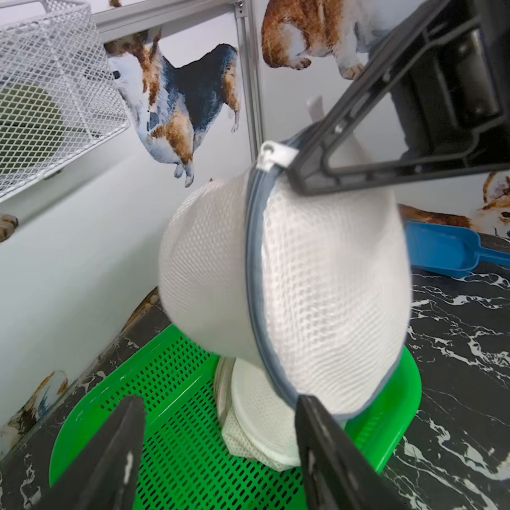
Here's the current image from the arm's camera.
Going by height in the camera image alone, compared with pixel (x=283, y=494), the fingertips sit higher.
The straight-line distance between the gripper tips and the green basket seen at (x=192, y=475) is 33.9 cm.
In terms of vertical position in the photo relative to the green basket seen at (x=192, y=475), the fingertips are further up.
